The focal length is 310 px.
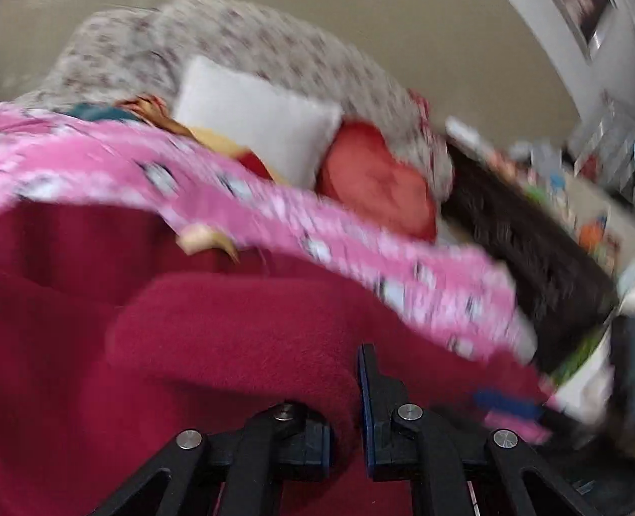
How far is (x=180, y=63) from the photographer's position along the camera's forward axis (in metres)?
0.604

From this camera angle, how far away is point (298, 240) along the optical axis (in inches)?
14.56

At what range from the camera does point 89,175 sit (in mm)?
209

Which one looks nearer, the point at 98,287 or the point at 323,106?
the point at 98,287

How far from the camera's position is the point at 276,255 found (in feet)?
0.866

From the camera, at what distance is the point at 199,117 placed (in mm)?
592

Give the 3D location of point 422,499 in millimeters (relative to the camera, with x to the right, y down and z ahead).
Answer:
(19, 44, 42)

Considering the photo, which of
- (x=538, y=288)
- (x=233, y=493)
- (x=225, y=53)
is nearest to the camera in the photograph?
(x=233, y=493)

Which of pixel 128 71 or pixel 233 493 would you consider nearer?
pixel 233 493

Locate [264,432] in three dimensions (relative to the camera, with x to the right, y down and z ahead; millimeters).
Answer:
(-13, 40, 63)

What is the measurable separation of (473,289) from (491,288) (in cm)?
12.7

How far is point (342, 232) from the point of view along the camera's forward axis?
43.5cm

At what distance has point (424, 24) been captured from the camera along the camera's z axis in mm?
934

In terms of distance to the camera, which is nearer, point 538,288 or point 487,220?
point 538,288

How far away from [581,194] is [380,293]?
72.40 inches

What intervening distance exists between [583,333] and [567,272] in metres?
0.220

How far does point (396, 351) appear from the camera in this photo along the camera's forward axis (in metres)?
0.261

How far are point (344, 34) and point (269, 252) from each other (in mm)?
1057

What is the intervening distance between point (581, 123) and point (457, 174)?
1.442m

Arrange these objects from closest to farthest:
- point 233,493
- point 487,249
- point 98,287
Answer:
point 233,493 < point 98,287 < point 487,249

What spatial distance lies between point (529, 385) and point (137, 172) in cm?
59.7

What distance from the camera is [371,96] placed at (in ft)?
2.732

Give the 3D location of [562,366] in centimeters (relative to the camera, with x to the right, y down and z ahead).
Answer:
(84.9, 36.7, 78.2)
